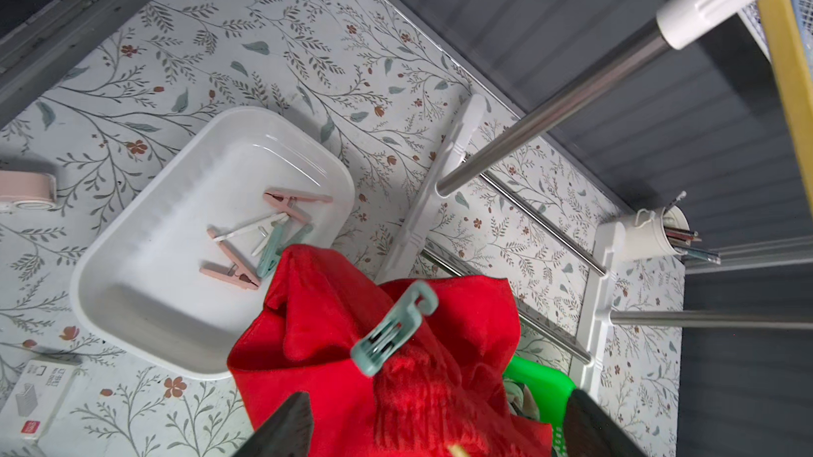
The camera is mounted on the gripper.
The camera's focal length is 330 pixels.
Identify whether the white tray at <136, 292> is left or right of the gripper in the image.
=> That's left.
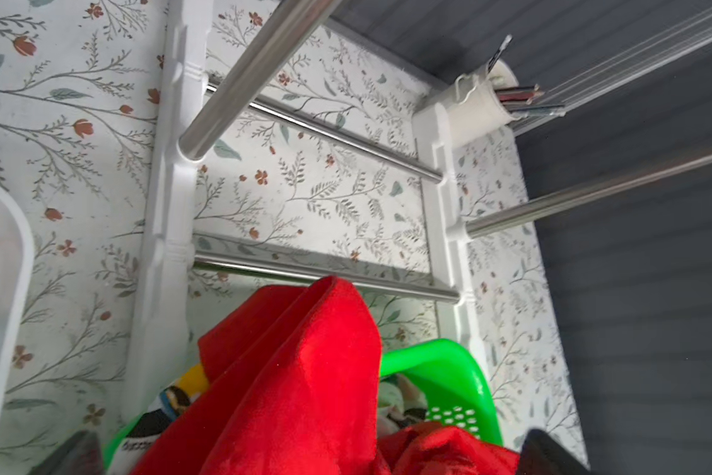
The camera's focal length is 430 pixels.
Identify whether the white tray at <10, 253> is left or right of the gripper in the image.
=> That's left.
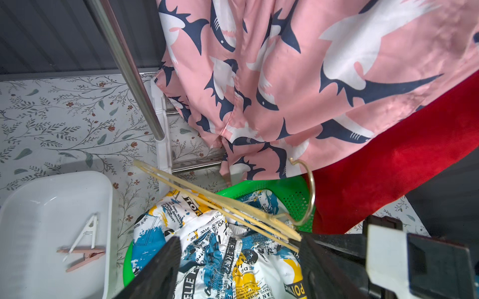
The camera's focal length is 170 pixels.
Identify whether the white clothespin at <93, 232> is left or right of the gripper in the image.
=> That's left.
